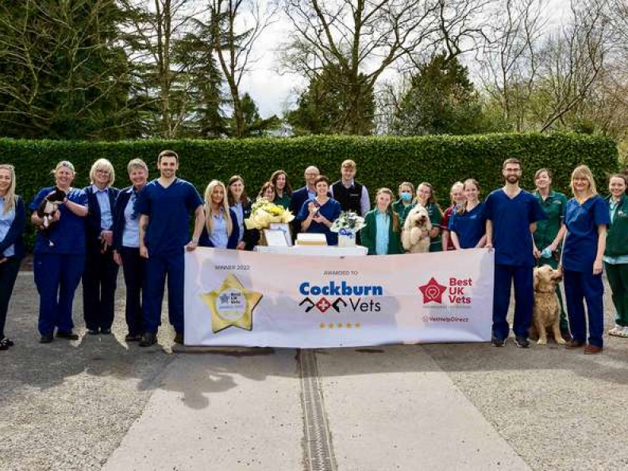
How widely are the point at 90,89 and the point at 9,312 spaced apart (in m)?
12.9

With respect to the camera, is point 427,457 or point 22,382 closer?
point 427,457

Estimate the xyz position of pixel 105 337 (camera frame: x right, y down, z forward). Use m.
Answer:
(-2.30, 1.12, 6.59)

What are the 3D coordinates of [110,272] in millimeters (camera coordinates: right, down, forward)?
(-2275, 419, 6695)

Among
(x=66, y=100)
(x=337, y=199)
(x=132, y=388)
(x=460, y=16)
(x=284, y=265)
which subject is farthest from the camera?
(x=460, y=16)

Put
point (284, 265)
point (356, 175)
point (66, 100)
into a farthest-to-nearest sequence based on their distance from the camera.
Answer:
1. point (66, 100)
2. point (356, 175)
3. point (284, 265)

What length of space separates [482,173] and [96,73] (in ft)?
40.3

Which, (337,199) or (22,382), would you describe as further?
(337,199)

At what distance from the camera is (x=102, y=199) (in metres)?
6.56

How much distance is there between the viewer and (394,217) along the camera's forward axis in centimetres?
690

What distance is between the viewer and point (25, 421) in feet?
13.4

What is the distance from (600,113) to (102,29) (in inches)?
773

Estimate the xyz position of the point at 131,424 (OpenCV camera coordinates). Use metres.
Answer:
(-1.22, 1.27, 3.99)

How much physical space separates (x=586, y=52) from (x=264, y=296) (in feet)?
67.5

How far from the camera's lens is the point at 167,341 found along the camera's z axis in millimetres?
6391

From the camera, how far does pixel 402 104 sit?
20703 millimetres

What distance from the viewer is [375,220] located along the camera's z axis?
698 cm

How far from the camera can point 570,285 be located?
19.1ft

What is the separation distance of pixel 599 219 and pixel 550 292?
91 centimetres

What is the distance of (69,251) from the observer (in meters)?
6.30

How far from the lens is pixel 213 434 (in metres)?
3.81

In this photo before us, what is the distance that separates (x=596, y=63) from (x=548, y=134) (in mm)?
9727

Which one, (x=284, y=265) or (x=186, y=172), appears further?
(x=186, y=172)
